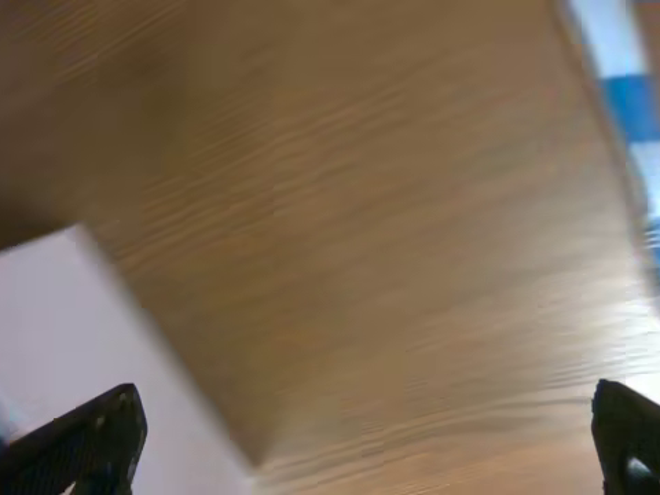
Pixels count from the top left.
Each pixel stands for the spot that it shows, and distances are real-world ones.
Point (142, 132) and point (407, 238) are 14.7cm apart.
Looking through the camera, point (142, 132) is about 23.5cm away.
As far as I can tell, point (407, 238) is 22.9cm from the camera.
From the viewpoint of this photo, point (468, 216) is 22.1cm away.
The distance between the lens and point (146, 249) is 25.5cm.
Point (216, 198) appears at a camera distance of 24.0cm.
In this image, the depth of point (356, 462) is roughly 27.8cm.
